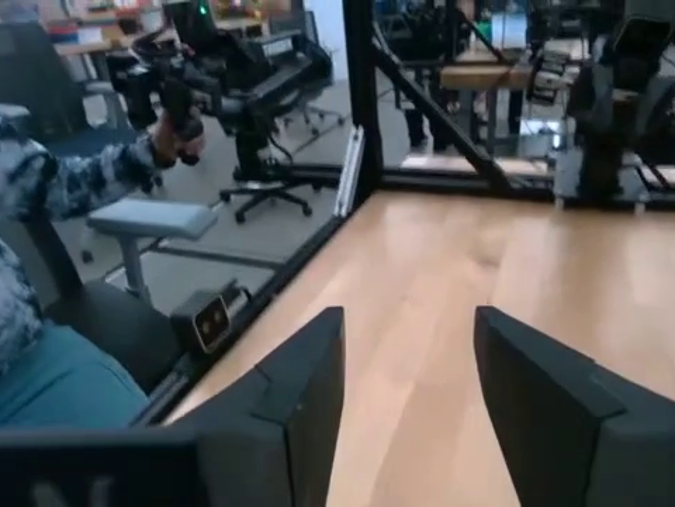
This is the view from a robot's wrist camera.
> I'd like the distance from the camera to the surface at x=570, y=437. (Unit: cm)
Around 6.6 cm.
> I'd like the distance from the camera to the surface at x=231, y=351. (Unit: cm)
Around 45.4 cm.
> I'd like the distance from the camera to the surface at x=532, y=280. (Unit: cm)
Around 49.7 cm.
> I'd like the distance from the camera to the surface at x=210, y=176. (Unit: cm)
Around 354.0 cm.
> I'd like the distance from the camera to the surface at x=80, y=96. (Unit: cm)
Around 292.3 cm.
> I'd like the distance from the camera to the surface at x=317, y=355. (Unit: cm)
Around 7.7 cm.
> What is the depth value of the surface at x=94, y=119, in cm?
329.0 cm, roughly.
